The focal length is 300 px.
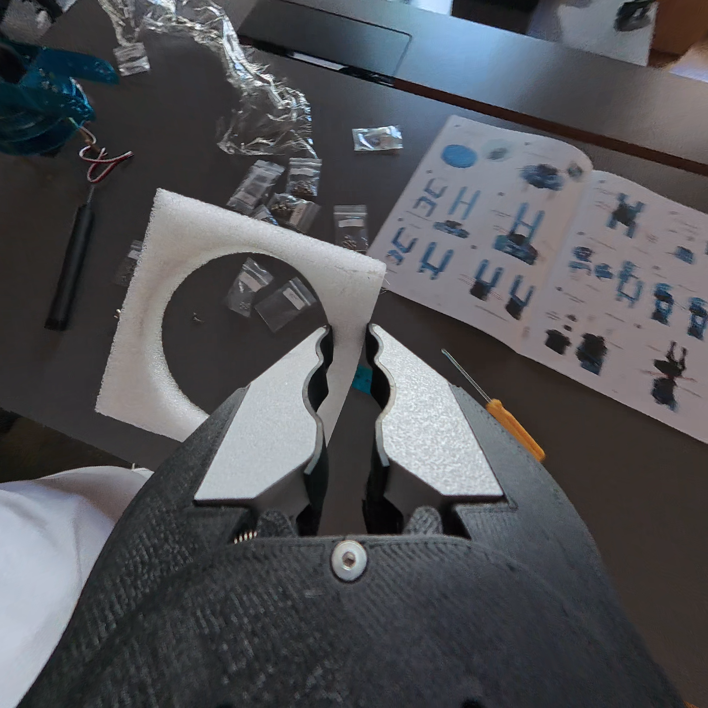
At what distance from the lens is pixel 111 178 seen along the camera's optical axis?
386 mm

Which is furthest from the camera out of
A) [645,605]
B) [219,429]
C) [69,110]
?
[69,110]

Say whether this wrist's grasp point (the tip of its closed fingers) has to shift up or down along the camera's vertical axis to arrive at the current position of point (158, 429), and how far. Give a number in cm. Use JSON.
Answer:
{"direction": "down", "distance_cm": 5.2}

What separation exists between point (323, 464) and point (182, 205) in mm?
142

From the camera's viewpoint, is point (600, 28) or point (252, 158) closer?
point (252, 158)

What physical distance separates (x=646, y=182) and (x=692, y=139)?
0.358 ft

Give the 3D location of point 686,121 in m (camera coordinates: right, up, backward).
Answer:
(0.467, 0.327, -0.417)

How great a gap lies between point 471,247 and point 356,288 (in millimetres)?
273

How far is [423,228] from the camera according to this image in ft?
1.210

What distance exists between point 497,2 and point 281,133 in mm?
1381

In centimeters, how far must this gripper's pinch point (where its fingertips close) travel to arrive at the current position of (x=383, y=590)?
11.8

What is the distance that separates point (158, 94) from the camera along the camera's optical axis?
1.391 feet

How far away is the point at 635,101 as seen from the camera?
42.6 cm

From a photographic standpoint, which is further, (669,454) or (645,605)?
(669,454)

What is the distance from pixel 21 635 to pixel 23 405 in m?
0.209

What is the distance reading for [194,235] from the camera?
14.5 cm

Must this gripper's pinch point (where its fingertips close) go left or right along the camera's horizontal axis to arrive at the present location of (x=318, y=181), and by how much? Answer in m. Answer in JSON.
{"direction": "left", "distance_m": 0.045}

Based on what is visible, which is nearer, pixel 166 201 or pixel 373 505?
pixel 166 201

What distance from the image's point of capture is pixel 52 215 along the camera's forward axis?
37.2cm

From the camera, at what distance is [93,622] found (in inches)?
1.83

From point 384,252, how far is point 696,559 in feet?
1.422

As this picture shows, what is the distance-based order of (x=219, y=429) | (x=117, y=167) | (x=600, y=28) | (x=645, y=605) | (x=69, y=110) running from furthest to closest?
(x=600, y=28), (x=117, y=167), (x=69, y=110), (x=645, y=605), (x=219, y=429)

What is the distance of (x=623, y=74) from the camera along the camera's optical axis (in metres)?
0.439

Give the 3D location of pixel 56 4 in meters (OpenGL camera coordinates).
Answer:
(-1.579, 1.858, -1.579)

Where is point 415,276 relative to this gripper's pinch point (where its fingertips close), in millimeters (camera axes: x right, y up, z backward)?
(74, 78, -199)

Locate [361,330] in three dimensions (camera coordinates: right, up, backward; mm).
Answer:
(3, 12, -144)

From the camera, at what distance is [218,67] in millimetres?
437
